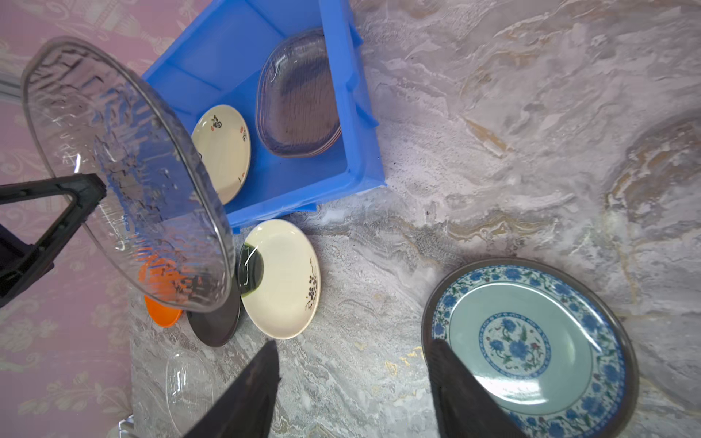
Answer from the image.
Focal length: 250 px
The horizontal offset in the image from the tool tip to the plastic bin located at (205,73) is 8.6 inches to the left.
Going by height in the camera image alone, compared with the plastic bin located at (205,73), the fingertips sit lower.
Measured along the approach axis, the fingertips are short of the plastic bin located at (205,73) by 13.8 inches.
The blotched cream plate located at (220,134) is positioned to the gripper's left.
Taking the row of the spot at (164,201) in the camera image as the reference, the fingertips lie below it.
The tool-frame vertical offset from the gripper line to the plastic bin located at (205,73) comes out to 3.9 inches up.
